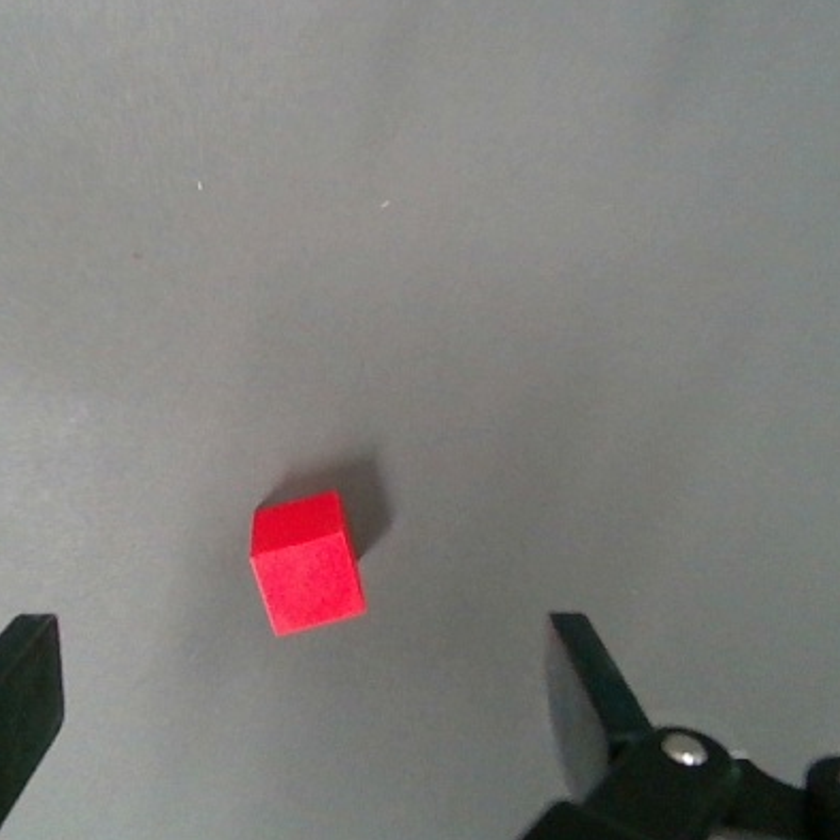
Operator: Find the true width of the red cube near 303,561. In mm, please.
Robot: 35 mm
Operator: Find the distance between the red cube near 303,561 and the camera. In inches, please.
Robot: 11.5 in
